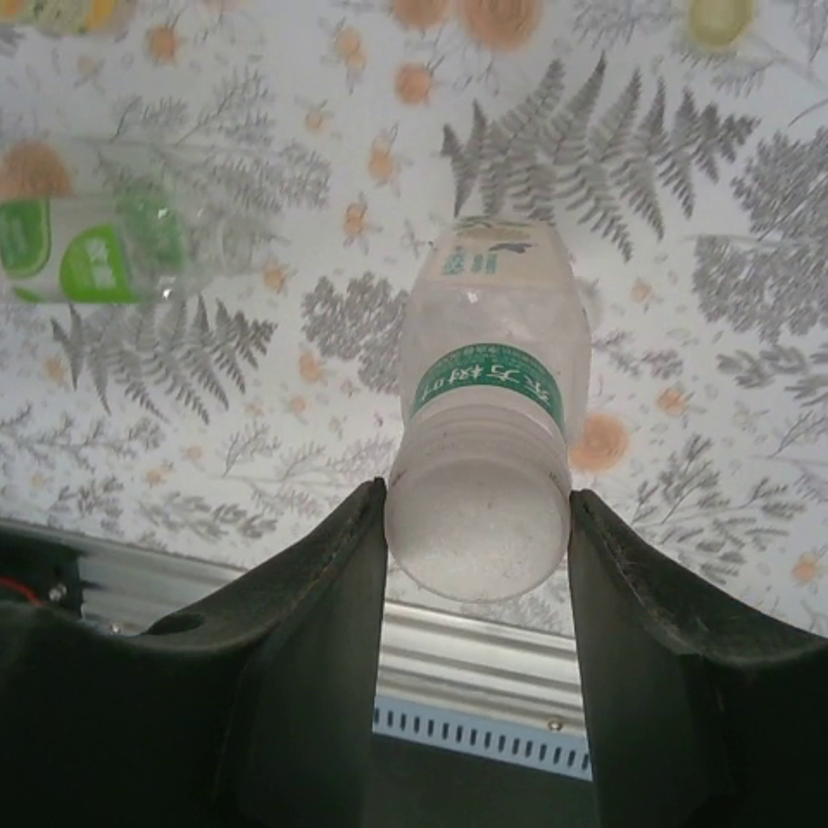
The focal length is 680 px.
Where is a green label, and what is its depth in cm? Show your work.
Position in the image: (502, 366)
Edges: (425, 375), (558, 390)
Size in the image = √((558 − 425)² + (390 − 375)²) = 134 px
Real size ≈ 3.6 cm
Depth = focal length × real size / size in the image = 680 × 3.6 / 134 = 18.3 cm
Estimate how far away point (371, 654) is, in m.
0.12
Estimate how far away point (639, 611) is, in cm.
8.2
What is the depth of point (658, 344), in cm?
38.0
